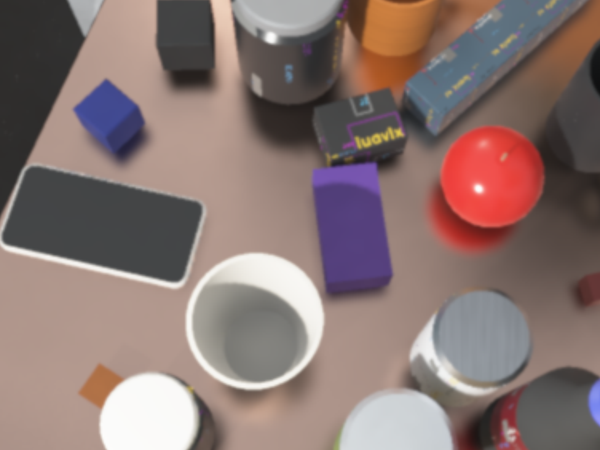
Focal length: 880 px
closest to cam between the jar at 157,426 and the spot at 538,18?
the jar at 157,426
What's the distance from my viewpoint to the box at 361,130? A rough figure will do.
about 69 centimetres
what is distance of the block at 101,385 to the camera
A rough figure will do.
about 64 centimetres
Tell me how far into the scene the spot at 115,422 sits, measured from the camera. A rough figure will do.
about 55 centimetres
